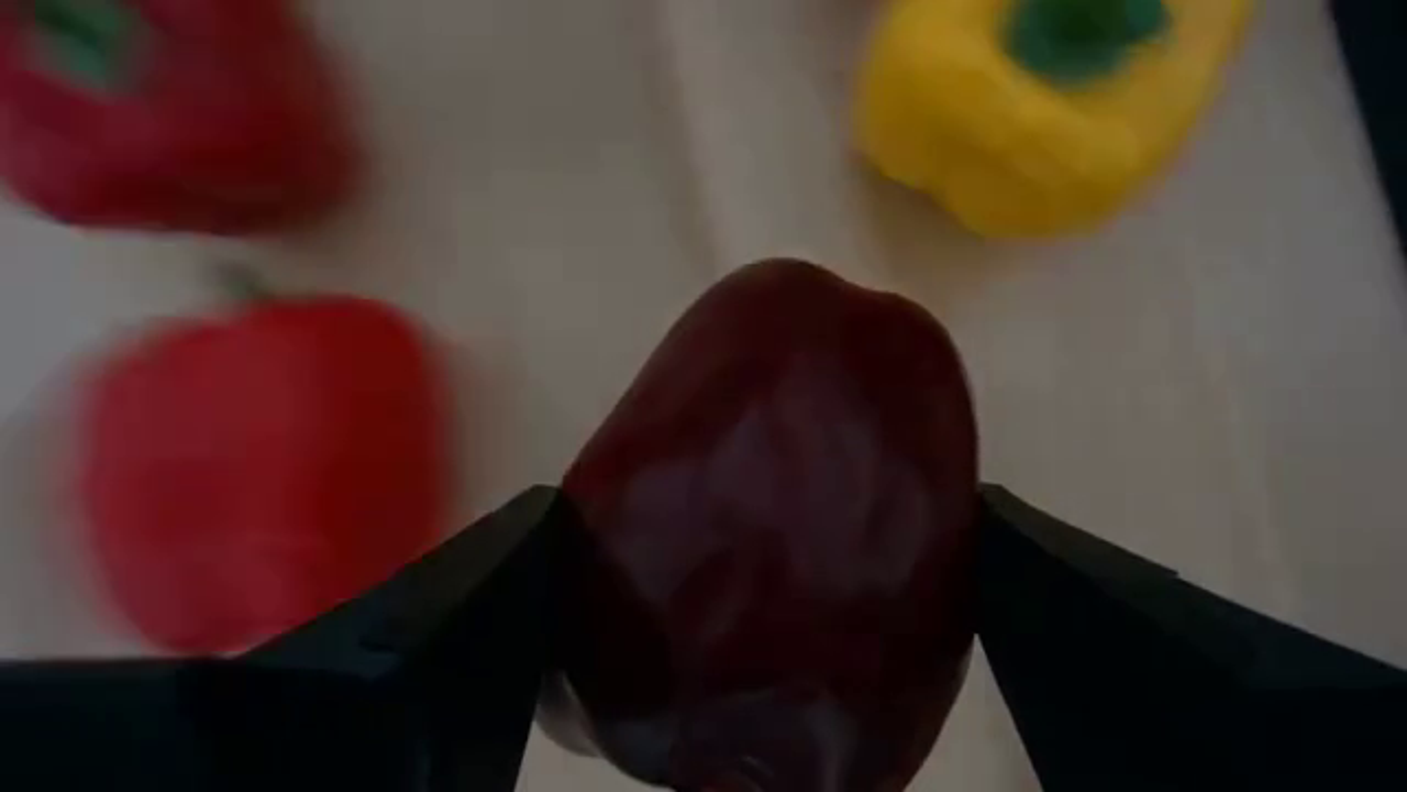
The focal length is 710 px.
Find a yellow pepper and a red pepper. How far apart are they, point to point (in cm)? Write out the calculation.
Yellow pepper: pixel (1034, 97), depth ≈ 14.5 cm
Red pepper: pixel (770, 619), depth ≈ 8.3 cm
Gap in the image plane ≈ 10.6 cm
Depth gap = 14.5 − 8.3 = 6.2 cm
Straight-line distance = √(gap in the image plane² + depth gap²) = √(10.6² + 6.2²) = 12.3 cm
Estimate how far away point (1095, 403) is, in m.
0.209
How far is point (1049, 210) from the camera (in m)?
0.162
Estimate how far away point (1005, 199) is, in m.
0.166
